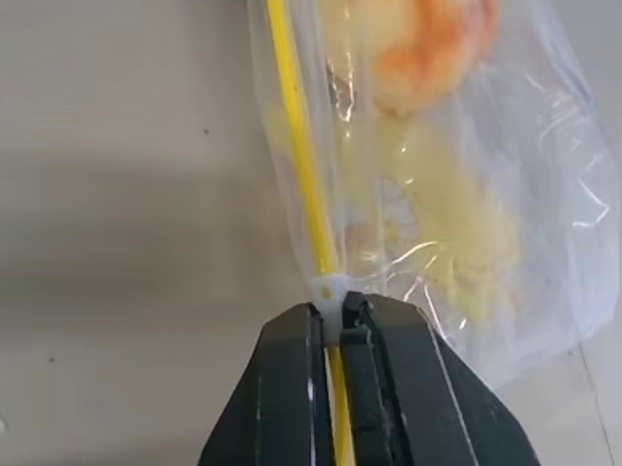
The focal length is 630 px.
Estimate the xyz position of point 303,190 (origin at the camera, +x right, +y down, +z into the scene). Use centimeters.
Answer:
(-0.1, -0.8, 12.1)

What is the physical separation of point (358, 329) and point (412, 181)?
5.7 centimetres

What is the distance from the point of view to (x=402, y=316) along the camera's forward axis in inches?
3.47

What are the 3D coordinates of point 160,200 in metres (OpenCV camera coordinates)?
(-0.027, -0.006, 0.115)

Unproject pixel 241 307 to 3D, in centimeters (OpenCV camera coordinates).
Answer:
(-1.3, 1.4, 11.6)

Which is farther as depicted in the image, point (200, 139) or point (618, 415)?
point (618, 415)

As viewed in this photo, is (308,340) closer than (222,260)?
Yes

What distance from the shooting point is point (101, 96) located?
11.4cm

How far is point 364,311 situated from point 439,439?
1.26 inches

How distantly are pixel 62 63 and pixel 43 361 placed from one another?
0.053 metres

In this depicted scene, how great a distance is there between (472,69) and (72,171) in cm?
10.0

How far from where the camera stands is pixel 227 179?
4.86 inches

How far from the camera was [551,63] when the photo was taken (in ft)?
0.618

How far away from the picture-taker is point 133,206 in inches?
4.37

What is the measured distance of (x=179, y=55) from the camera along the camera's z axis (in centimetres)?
12.6

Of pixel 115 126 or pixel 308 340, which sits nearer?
pixel 308 340

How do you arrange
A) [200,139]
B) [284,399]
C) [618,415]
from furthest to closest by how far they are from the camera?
[618,415]
[200,139]
[284,399]

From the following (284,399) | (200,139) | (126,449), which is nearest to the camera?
(284,399)

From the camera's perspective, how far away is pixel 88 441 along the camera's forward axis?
0.093m

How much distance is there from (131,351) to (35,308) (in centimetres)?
1.7

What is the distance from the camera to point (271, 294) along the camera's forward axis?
11.9 centimetres

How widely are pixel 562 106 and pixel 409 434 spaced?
0.148 m

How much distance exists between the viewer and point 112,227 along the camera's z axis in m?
0.107
